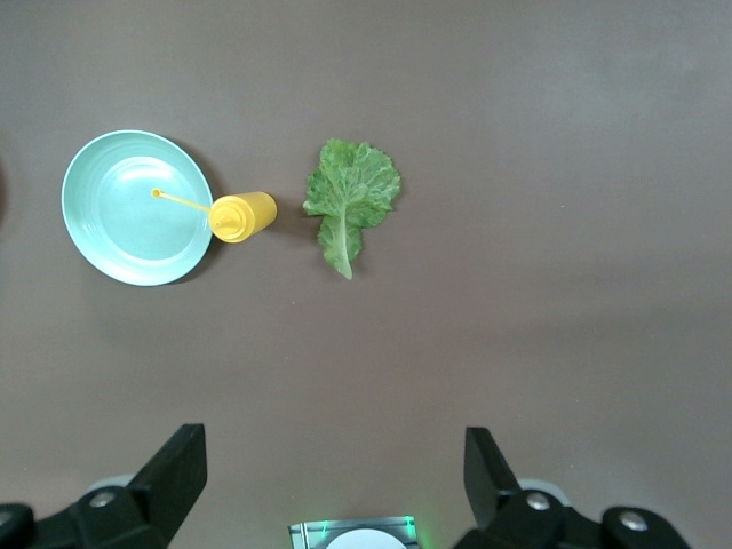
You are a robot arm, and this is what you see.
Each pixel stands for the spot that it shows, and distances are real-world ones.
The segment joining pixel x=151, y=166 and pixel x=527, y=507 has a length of 0.60 m.
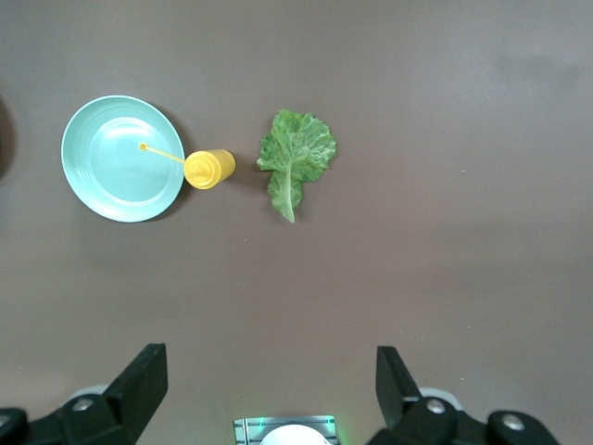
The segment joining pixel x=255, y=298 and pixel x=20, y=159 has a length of 0.46 m.
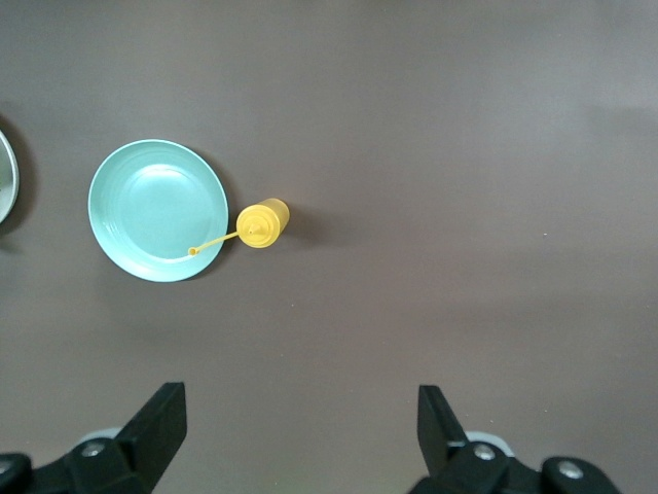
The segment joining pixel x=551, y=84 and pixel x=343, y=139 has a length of 0.29 m.
